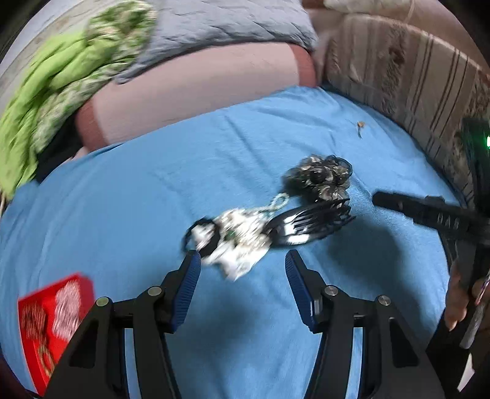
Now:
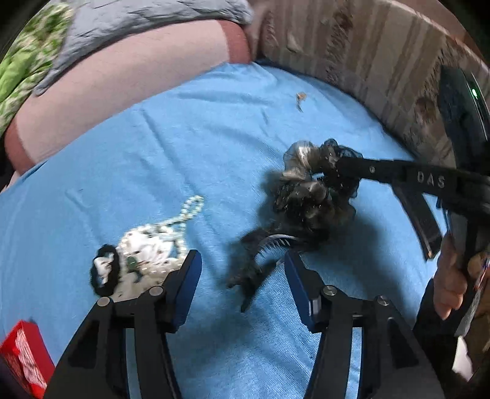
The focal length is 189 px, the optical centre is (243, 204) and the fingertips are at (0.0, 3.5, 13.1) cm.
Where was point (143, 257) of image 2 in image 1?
[242, 231]
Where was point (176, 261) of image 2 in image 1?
[265, 239]
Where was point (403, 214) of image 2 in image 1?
[433, 232]
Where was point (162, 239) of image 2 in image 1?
[258, 220]
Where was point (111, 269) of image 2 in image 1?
[212, 235]
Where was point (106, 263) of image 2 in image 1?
[205, 231]
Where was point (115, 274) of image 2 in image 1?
[216, 240]
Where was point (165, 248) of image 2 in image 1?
[258, 228]
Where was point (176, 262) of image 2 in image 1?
[265, 240]
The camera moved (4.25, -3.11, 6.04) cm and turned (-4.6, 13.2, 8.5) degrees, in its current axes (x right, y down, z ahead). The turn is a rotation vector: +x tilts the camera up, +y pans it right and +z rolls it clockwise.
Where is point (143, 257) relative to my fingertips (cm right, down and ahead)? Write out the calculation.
Match in image 1: (242, 231)
Lens distortion: too large to triangulate
Depth ≈ 14.6 cm
Right of the camera ≈ -8.9 cm
Down from the camera ≈ 4.7 cm
From the fingertips = (right, down, depth) - fingertips = (-8.9, 4.7, 14.6) - (0.0, 3.5, 13.1) = (-8.9, 1.2, 1.5) cm
Would the fingertips close on that exact spot? no
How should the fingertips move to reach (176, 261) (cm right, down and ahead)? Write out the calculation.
Match in image 1: (265, 239)
Lens distortion: too large to triangulate
Depth ≈ 16.4 cm
Right of the camera ≈ -6.3 cm
Down from the camera ≈ 5.3 cm
From the fingertips = (right, down, depth) - fingertips = (-6.3, 5.3, 16.4) - (0.0, 3.5, 13.1) = (-6.3, 1.8, 3.3) cm
Would the fingertips close on that exact spot? no
